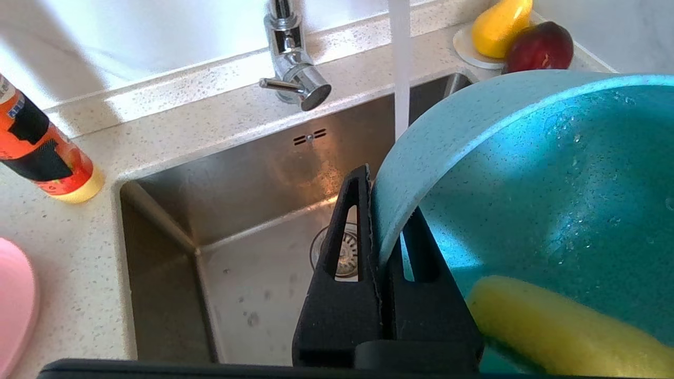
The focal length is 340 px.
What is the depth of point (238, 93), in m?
0.480
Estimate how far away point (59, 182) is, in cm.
35.3
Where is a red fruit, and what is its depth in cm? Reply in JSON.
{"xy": [539, 45], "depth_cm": 40.4}
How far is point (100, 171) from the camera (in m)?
0.405
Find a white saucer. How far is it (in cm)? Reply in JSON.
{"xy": [463, 50], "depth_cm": 51.3}
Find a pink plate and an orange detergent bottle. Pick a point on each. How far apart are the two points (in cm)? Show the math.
Pink plate: pixel (13, 305), depth ≈ 32.4 cm
Orange detergent bottle: pixel (42, 158), depth ≈ 32.3 cm
Difference across the image ≈ 14.5 cm
Depth difference = 32.4 − 32.3 = 0.1 cm
Distance = √(difference across the image² + depth difference²) = √(14.5² + 0.1²) = 14.5 cm
